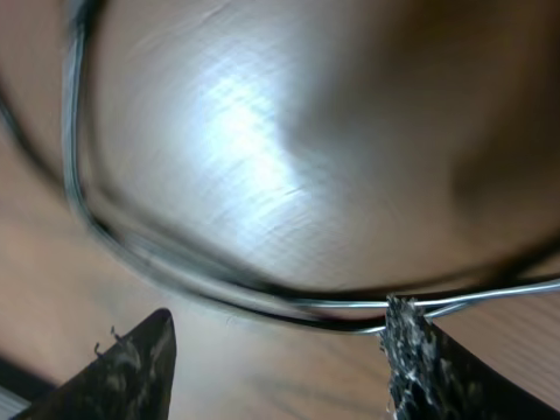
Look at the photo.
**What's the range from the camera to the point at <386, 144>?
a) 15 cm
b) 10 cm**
b) 10 cm

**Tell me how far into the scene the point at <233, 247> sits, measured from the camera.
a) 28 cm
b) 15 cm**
b) 15 cm

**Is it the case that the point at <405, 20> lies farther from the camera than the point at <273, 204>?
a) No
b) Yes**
a) No

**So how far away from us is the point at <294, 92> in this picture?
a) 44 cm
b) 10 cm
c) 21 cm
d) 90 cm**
b) 10 cm

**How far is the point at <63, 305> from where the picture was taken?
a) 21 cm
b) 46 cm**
a) 21 cm

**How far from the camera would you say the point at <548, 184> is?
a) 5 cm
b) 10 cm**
b) 10 cm

